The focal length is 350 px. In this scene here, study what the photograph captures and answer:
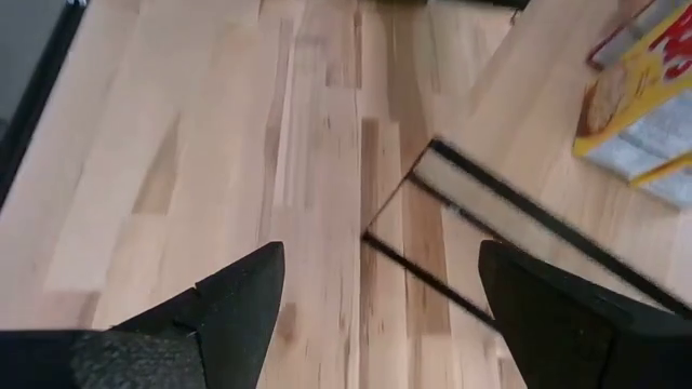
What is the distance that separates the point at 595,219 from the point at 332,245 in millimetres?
213

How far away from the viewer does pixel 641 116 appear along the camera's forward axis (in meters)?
0.20

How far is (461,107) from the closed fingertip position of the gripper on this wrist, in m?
0.17

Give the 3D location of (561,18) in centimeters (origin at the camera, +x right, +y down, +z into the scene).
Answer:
(17.8, -15.0, 29.6)

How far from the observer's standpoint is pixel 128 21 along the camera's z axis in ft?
1.31

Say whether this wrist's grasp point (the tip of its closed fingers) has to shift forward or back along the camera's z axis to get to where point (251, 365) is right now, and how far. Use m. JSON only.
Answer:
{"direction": "back", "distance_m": 0.029}

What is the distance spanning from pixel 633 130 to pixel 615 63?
2.71 inches

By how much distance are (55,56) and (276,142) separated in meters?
0.25

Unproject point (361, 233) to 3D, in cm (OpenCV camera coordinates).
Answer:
(0.9, 3.9, 35.1)

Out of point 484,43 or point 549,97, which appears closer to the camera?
point 549,97

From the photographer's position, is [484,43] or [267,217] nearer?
[267,217]

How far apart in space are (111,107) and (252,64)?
15.2 centimetres

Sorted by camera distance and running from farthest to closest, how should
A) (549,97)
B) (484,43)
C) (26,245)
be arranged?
(484,43), (26,245), (549,97)

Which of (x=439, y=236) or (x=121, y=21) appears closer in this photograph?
(x=439, y=236)

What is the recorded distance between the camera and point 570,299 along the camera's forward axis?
6.8 cm

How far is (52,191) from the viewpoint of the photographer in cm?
31.6

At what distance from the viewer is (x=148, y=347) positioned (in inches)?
1.82

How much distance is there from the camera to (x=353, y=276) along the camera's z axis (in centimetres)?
33.4

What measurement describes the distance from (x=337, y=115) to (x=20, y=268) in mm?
320

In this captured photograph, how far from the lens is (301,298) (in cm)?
31.8

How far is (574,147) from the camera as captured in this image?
0.24m

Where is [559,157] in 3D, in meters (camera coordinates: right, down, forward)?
(0.142, -0.026, 0.239)

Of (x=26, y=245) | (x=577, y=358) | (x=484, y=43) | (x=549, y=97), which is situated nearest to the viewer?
(x=577, y=358)

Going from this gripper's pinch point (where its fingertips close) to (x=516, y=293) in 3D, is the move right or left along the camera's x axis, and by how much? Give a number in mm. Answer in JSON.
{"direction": "right", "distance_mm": 29}

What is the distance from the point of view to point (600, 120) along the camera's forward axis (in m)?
0.23

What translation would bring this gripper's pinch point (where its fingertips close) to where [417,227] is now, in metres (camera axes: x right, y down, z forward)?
(0.057, 0.015, 0.254)

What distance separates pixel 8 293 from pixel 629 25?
52.3 centimetres
